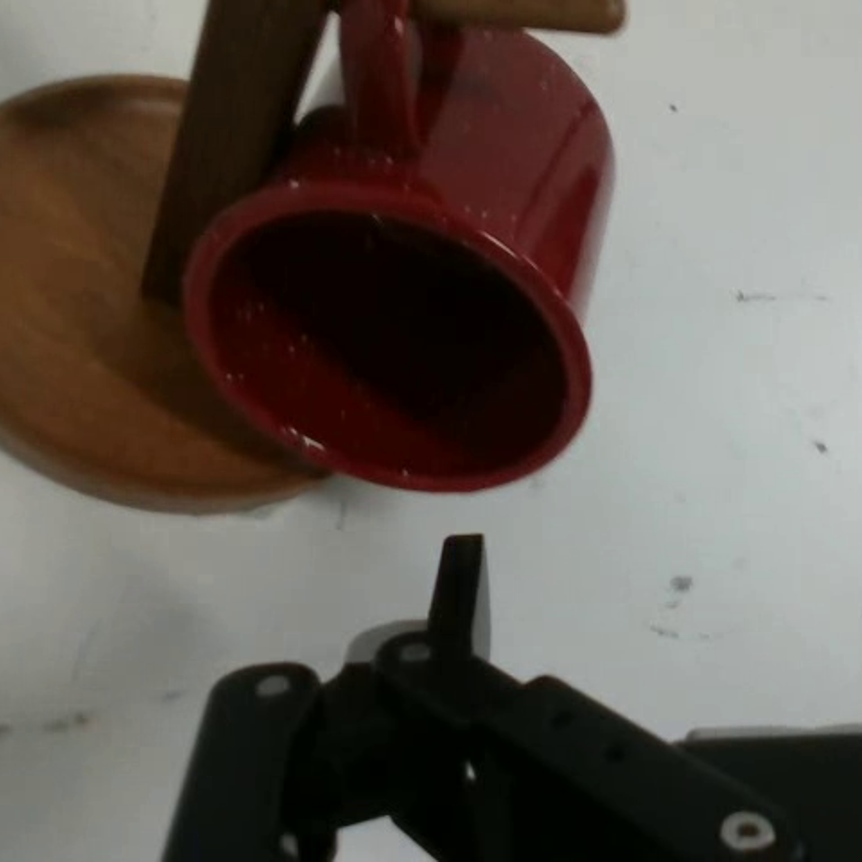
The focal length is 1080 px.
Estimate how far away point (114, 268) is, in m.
0.328
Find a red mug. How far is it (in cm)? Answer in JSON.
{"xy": [385, 304], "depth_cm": 33.4}
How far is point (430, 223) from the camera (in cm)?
23.2
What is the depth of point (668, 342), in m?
0.437
